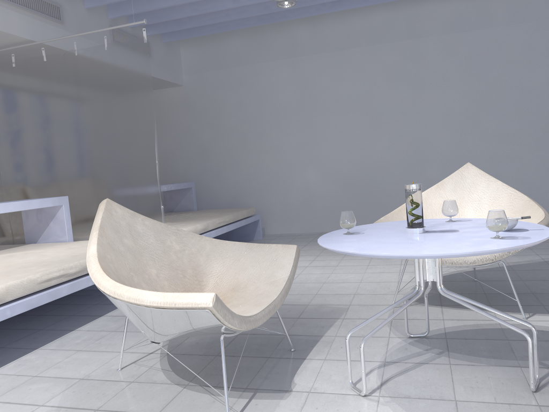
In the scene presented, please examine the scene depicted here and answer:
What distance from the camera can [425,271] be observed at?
5.85ft

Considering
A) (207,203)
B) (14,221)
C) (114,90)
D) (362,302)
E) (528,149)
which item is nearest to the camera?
(362,302)

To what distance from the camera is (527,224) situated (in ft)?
5.86

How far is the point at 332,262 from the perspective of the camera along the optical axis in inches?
157

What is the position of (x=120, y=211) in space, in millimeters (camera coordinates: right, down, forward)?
(-662, 22, 2048)

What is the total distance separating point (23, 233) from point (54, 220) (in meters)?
0.43

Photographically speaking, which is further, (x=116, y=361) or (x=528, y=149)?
(x=528, y=149)

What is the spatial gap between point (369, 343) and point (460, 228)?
2.27ft

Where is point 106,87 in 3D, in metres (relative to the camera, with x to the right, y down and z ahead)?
(-1.27, -0.90, 3.59)

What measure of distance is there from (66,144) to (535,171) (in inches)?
183

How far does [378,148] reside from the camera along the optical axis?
5567 mm

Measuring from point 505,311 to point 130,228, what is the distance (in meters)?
1.88

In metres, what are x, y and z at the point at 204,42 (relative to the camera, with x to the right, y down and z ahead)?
(-0.89, -2.08, 6.06)

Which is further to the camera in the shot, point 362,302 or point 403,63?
point 403,63

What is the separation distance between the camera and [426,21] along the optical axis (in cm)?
528

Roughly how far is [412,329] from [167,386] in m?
1.16

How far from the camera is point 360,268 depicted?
368 centimetres

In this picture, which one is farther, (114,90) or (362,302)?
(114,90)

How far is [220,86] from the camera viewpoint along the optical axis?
6.06 meters

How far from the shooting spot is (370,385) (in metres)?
1.75

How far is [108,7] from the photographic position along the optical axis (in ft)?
15.5

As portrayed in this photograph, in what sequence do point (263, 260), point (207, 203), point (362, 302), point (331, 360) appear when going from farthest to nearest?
point (207, 203) > point (362, 302) > point (263, 260) > point (331, 360)

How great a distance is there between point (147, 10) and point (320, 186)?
2.72m
